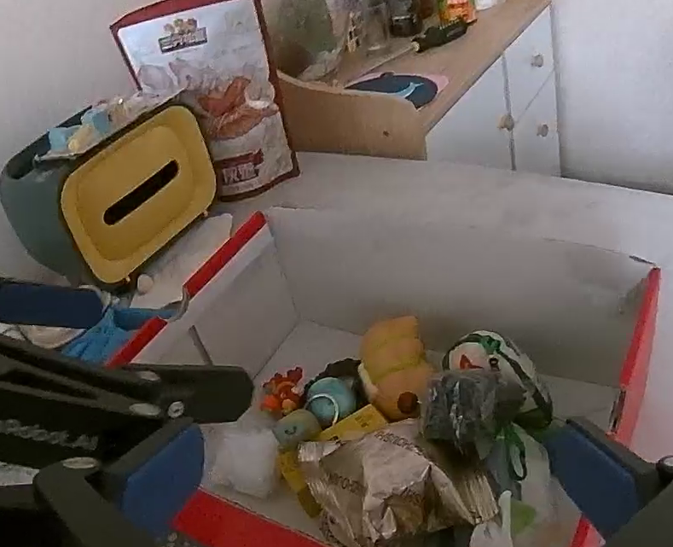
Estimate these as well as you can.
From the camera's viewpoint, the farther of the spot at (x=523, y=435) and the spot at (x=25, y=369) is the spot at (x=523, y=435).
The camera sees the spot at (x=459, y=516) at a depth of 11.4 inches.
From the lens, the spot at (x=173, y=106) is about 23.5 inches away.
The spot at (x=542, y=32) is at a depth of 40.8 inches.
